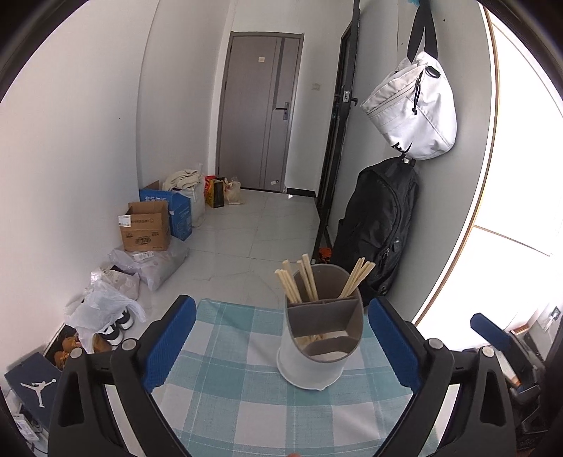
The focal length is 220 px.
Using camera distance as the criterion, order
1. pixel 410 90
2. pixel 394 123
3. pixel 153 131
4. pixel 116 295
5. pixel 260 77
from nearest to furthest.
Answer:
pixel 410 90
pixel 394 123
pixel 116 295
pixel 153 131
pixel 260 77

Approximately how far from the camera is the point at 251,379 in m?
0.295

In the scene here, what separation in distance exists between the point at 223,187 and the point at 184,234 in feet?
2.393

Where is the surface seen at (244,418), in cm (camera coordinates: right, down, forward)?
(-5.3, 25.8, 23.3)

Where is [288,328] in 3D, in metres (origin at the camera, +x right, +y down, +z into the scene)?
(0.010, 0.108, 0.251)

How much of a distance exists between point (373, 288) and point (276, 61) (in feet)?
8.176

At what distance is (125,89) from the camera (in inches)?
27.58

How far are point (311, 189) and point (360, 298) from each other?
239.9cm

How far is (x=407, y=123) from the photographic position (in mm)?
370

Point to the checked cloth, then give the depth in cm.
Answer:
(225, 397), 25.8 cm

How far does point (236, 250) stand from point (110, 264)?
79.9cm

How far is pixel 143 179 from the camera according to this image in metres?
1.184

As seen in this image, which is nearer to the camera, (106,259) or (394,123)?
(394,123)

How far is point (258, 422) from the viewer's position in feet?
0.756

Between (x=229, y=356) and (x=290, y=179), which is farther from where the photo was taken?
(x=290, y=179)

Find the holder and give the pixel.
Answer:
(322, 338)

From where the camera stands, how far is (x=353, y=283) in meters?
0.287

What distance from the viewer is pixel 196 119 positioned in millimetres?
1776

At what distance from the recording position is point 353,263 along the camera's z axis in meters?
0.594
